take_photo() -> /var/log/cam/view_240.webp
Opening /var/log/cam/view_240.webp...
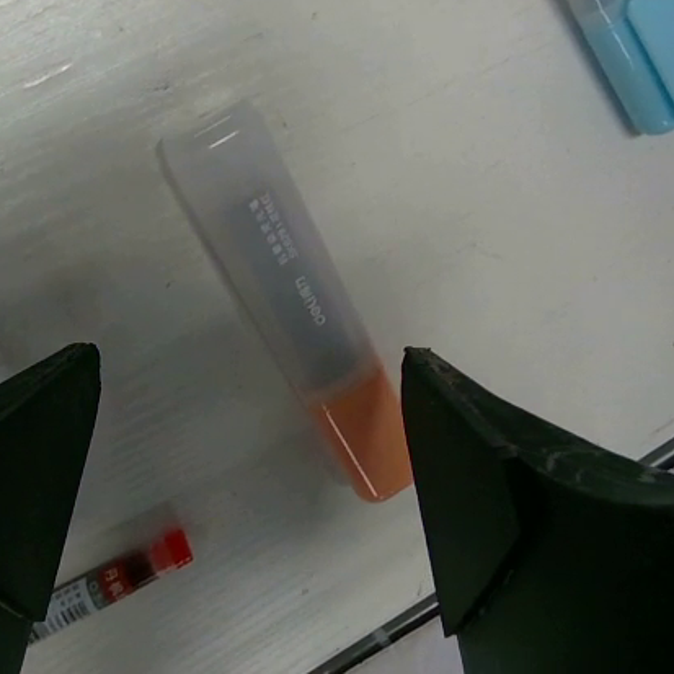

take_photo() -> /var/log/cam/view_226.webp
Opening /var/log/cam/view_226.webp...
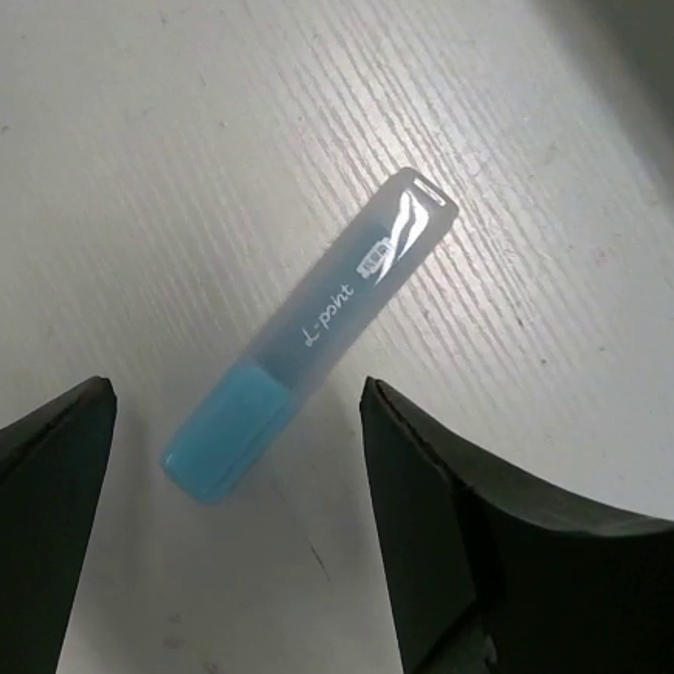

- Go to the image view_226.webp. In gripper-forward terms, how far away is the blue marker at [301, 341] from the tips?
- Roughly 28 millimetres.
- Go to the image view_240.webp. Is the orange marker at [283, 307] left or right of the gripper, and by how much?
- Right 8 millimetres.
